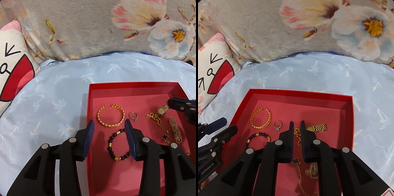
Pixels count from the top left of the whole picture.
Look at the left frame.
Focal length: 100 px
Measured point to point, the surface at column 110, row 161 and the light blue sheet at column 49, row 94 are 9.1 inches apart.
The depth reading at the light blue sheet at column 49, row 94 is 10.1 inches.
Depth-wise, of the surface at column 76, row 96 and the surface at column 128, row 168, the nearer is the surface at column 128, row 168.
